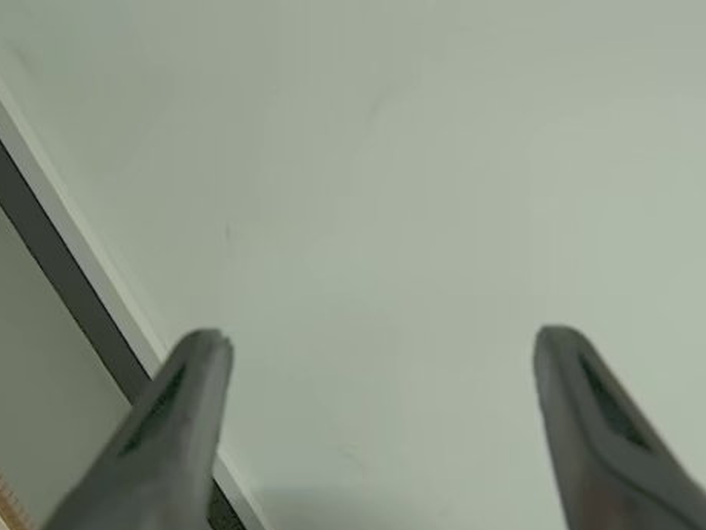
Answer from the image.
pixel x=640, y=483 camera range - 3in
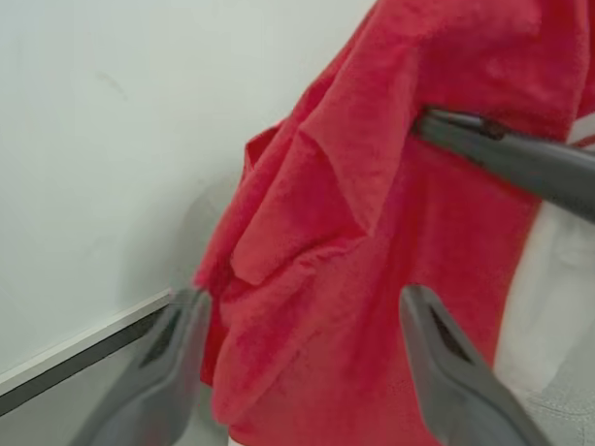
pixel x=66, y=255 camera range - 25in
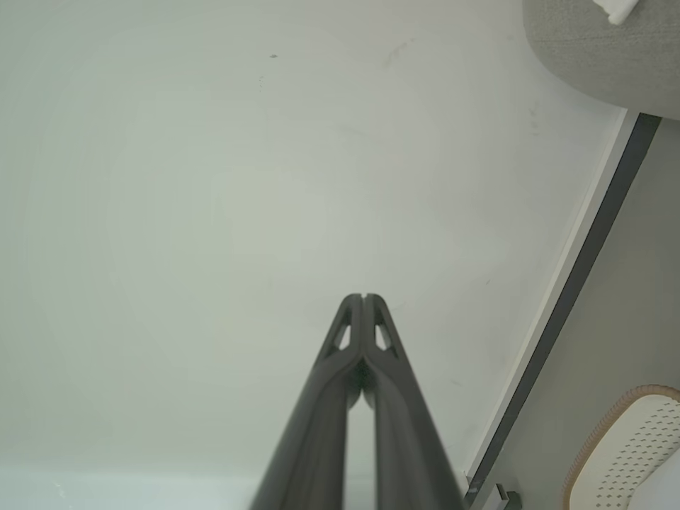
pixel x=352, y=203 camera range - 23in
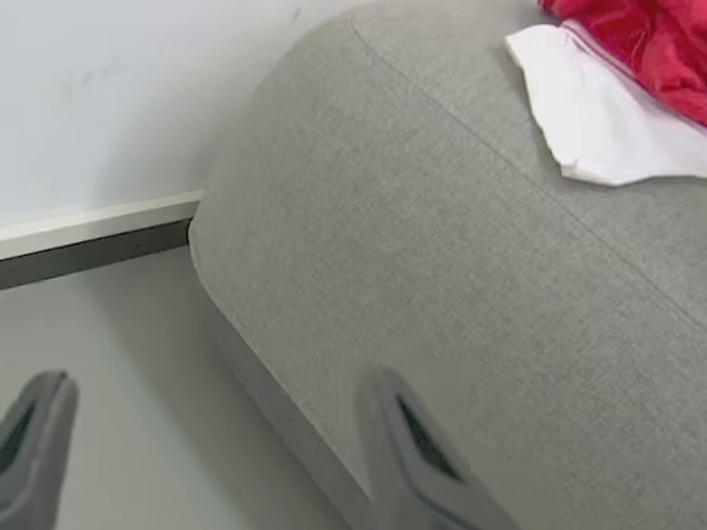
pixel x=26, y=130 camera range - 19in
